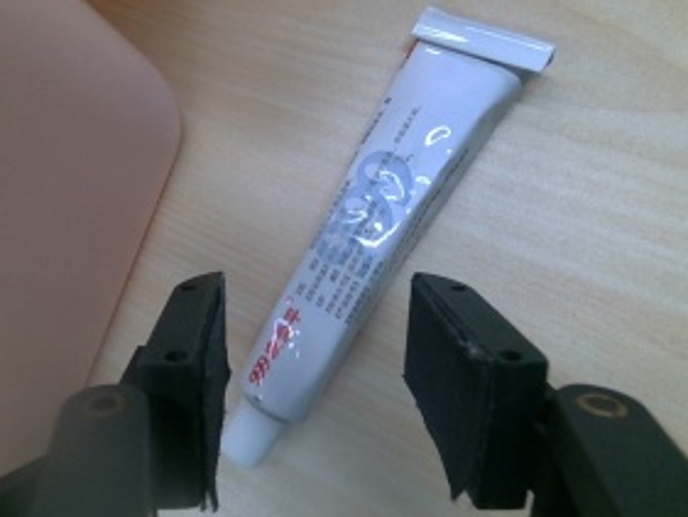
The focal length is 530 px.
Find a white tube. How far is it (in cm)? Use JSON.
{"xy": [375, 224], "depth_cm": 13.2}
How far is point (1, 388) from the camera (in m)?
0.127
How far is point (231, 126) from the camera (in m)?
0.158
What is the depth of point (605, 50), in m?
0.132
